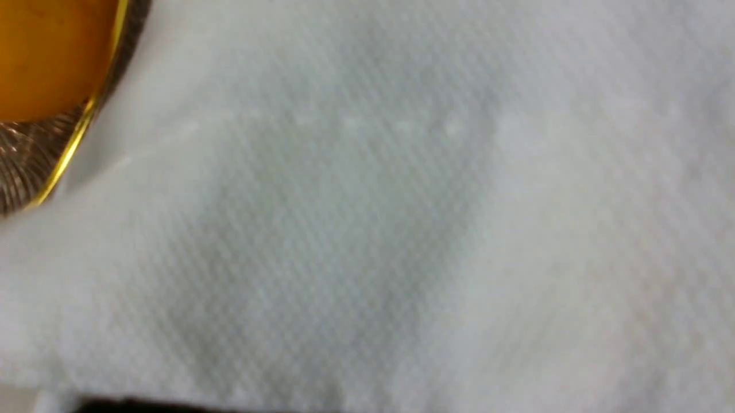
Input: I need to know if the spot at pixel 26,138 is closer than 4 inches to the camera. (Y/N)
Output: N
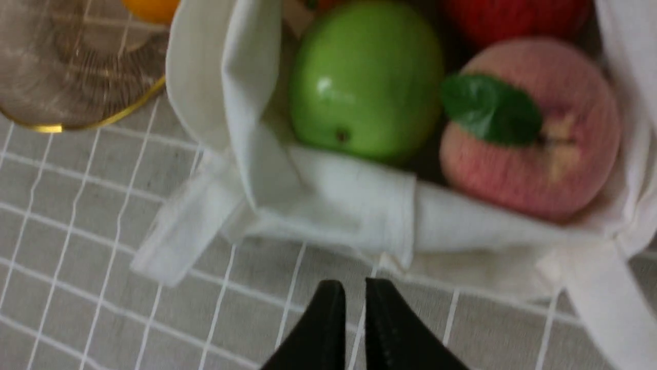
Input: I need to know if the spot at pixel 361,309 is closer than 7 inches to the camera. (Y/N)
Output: N
